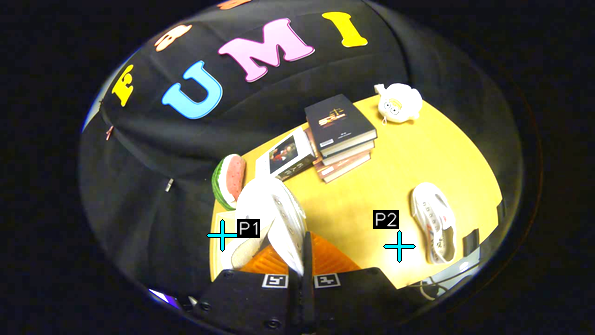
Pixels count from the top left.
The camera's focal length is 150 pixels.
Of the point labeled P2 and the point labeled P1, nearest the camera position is the point labeled P2.
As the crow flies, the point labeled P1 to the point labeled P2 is 471 millimetres.
